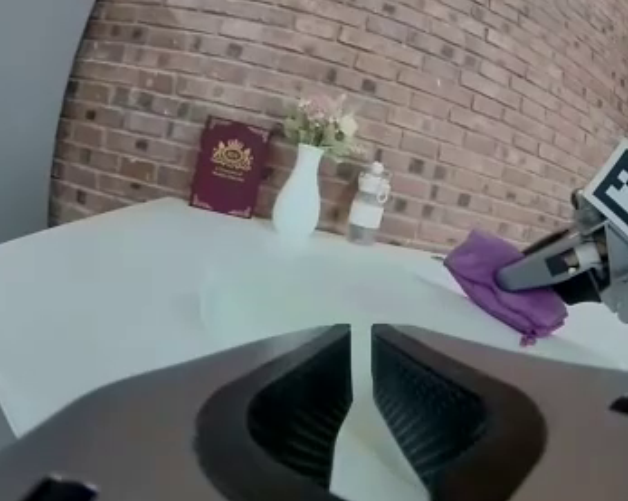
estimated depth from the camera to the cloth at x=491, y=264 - 10.5 inches.
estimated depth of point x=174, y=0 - 20.4 inches.
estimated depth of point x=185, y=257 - 15.4 inches.
